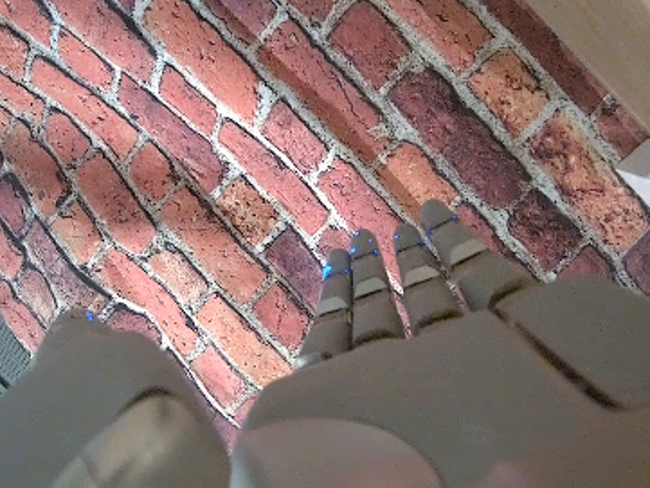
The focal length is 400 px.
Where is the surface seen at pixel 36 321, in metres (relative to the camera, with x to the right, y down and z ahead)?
(-0.482, 0.119, 0.646)

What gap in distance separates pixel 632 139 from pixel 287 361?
0.507 m

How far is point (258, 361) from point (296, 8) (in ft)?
1.445

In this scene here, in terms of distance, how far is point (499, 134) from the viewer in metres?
0.472

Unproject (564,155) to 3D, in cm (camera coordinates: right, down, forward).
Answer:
(27.6, -9.4, 47.7)

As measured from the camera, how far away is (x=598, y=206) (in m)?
0.489

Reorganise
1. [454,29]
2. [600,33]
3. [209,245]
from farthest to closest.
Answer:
1. [209,245]
2. [454,29]
3. [600,33]

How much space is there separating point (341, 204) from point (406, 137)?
10.7 cm

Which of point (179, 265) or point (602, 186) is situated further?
point (179, 265)

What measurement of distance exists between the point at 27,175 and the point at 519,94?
0.727 m

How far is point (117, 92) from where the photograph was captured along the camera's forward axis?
570 mm

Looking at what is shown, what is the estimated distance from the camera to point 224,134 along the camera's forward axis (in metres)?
0.540

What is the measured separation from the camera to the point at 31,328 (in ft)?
2.146

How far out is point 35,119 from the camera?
2.111 ft

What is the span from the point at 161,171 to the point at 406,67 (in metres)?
0.373

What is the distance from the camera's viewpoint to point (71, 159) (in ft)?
2.058

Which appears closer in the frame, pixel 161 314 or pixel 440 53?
pixel 440 53

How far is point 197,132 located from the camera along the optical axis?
1.844 feet

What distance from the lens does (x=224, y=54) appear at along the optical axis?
0.483 meters

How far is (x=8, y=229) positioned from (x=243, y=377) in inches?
17.85

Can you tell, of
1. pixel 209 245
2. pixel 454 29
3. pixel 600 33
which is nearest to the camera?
pixel 600 33

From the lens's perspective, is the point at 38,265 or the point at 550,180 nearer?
the point at 550,180

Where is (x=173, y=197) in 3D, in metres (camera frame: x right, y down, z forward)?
(-0.224, -0.063, 0.580)
